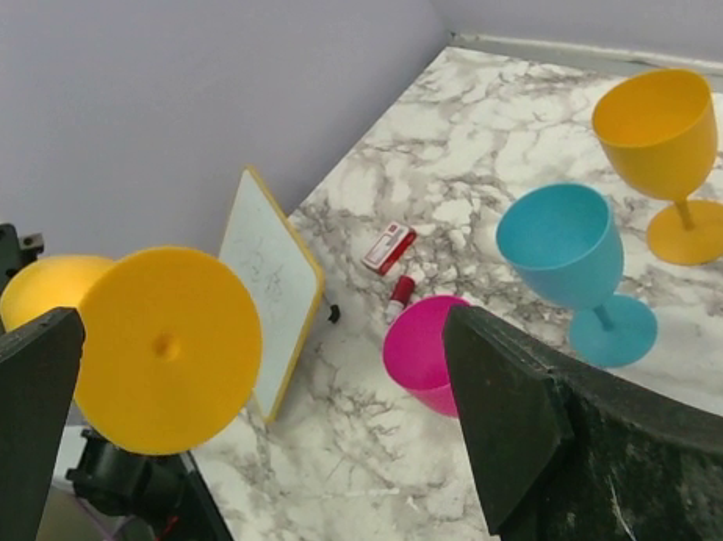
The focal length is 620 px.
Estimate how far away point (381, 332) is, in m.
0.72
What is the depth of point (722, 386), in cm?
47.8
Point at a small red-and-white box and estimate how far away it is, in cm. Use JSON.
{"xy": [398, 236], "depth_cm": 78.1}
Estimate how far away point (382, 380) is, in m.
0.68
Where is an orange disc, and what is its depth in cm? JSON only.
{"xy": [171, 351], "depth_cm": 22.3}
